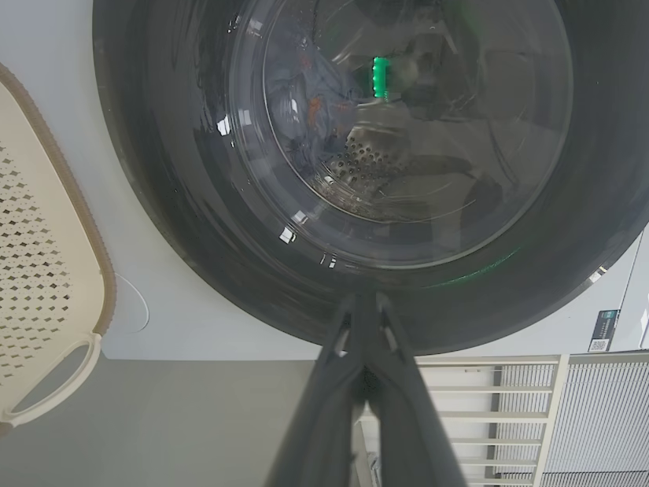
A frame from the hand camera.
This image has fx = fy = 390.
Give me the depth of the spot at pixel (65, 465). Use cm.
53 cm
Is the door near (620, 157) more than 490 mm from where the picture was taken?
no
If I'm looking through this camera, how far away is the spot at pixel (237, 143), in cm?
38 cm
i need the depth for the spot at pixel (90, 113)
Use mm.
393 mm
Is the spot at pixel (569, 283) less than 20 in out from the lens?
yes
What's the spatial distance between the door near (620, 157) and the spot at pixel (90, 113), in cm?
47 cm
